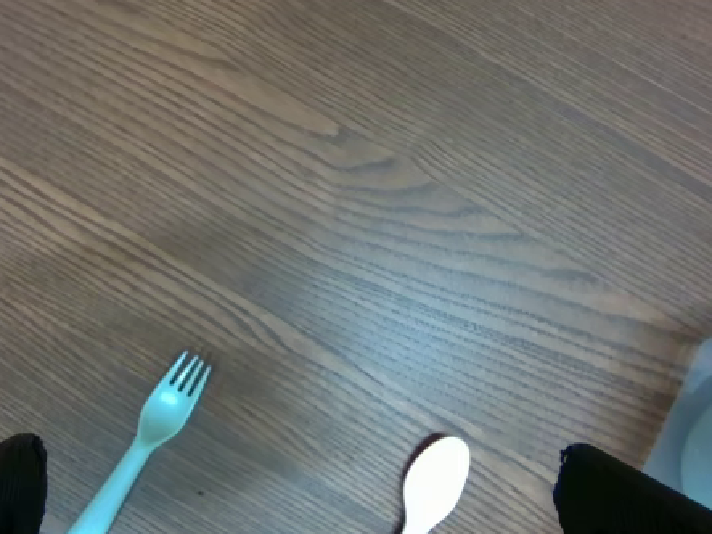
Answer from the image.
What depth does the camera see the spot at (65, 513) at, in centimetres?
That's 27.8 cm.
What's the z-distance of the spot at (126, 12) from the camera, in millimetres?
Its depth is about 316 mm.
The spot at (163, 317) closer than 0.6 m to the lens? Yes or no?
Yes
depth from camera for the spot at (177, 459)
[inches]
Somewhere near 11.5 in.
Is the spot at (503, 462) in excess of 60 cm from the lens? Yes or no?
No
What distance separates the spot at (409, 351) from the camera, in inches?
That's 12.5 in.
